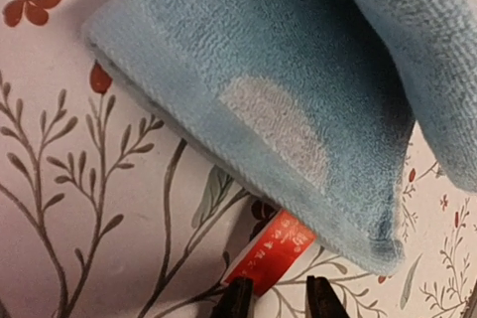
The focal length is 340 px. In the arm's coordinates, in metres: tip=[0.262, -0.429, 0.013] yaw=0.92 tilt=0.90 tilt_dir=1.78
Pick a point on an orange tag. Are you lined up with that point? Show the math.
Orange tag: at (285, 238)
Spot straight below the gripper: (275, 289)
Gap right in the picture ~ -0.001 m
Gap up in the picture ~ 0.017 m
Picture right, in the arm's axes = (cos(yaw), sin(yaw)) = (cos(0.92), sin(0.92)) = (0.606, 0.796)
Picture up, in the arm's axes = (-sin(yaw), cos(yaw)) = (-0.796, 0.606)
Move = gap right * picture right + gap up * picture up = -0.001 * (0.606, 0.796) + 0.017 * (-0.796, 0.606) = (-0.014, 0.010) m
New position = tip + move = (0.262, -0.429) + (-0.014, 0.010) = (0.248, -0.419) m
Distance to move = sqrt((-0.014)**2 + 0.010**2) = 0.017 m
Lined up (within 0.02 m)? 0.017 < 0.02, so yes
